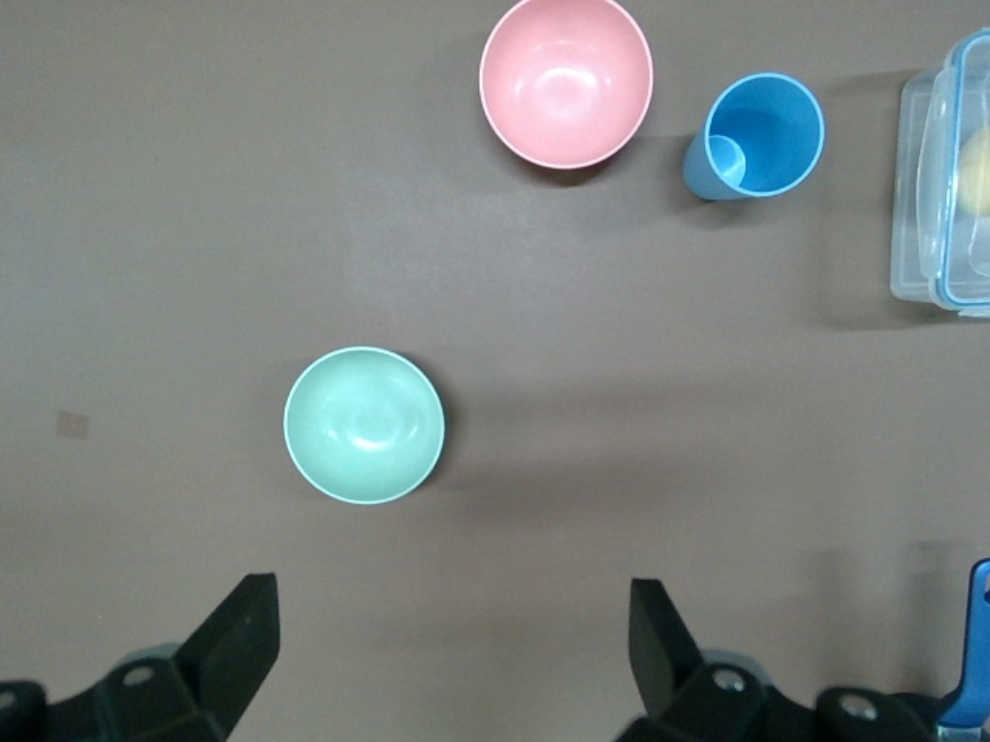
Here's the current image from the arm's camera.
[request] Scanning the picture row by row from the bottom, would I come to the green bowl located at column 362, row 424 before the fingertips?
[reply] no
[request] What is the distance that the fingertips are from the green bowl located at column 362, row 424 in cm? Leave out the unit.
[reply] 40.7
